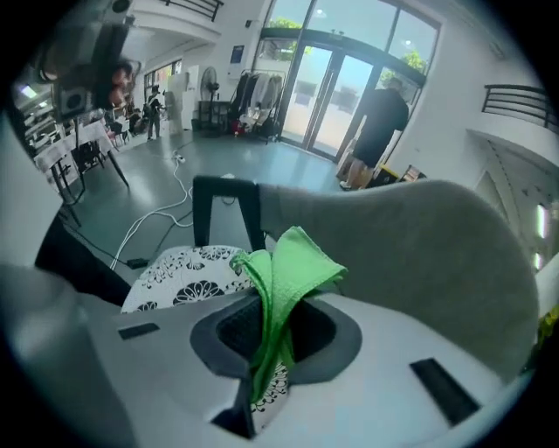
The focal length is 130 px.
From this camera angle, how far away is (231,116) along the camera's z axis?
7.707 feet

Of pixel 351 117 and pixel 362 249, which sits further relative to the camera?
pixel 351 117

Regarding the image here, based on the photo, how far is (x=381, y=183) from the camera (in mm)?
1992

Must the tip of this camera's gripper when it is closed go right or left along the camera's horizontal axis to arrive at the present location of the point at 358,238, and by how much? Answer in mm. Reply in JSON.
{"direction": "right", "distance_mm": 127}

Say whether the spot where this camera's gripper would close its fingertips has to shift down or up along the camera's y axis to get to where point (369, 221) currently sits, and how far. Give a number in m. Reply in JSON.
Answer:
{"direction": "up", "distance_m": 0.053}

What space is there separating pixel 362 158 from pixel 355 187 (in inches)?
18.31

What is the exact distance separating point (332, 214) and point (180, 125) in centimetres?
406.5

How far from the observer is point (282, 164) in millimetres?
1988

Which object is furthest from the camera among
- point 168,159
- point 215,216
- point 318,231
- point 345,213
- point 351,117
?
point 351,117

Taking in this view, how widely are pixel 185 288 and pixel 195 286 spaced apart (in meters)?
0.021

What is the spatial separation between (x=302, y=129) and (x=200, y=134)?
2262mm

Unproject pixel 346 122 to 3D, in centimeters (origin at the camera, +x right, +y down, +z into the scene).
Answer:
(138.0, -203.6, 216.6)

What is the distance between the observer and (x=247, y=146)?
218.6 cm

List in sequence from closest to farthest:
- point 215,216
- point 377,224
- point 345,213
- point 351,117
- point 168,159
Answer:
1. point 377,224
2. point 345,213
3. point 215,216
4. point 168,159
5. point 351,117

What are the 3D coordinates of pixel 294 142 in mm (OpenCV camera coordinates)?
(358, -1845, 2774)

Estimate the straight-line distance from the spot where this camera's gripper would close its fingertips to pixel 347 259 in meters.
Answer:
0.149

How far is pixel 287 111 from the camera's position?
7.853 feet

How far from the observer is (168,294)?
19.7cm

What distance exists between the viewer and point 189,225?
821 millimetres

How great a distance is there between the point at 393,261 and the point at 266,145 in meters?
2.823

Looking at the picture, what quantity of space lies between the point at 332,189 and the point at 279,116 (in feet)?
6.589

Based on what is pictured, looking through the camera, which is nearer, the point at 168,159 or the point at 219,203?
the point at 219,203

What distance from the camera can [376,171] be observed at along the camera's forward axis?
199.2 centimetres

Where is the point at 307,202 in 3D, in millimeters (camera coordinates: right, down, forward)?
(47, -33, 219)

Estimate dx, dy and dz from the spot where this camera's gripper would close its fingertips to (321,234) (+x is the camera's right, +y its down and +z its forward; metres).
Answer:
(0.079, -0.032, 0.111)

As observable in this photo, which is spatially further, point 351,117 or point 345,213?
point 351,117

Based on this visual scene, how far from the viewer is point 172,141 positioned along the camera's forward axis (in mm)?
1850
